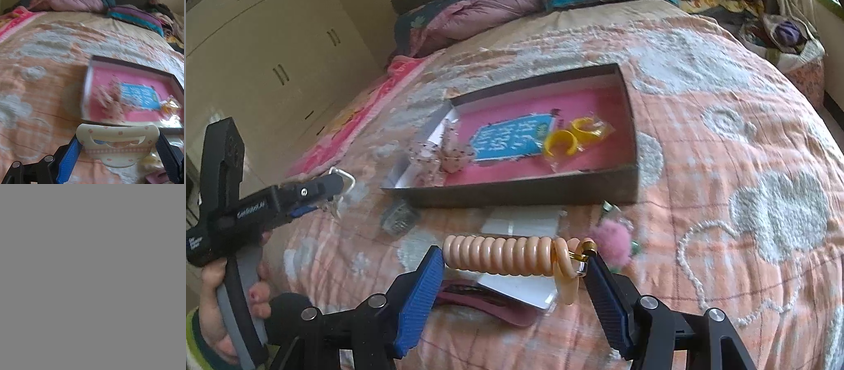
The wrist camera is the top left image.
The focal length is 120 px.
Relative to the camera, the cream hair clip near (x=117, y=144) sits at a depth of 10.2 cm.
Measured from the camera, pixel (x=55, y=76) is 31.2 cm away.
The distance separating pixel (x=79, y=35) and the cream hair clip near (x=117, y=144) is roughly 53.2 cm.
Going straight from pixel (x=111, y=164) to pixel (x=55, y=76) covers 26.2 cm.
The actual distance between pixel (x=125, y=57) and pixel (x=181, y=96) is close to 25.6 cm.
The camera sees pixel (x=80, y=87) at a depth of 29.8 cm.
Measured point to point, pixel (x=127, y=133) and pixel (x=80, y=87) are 21.3 cm apart.
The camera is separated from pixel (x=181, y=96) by 31.4 cm.
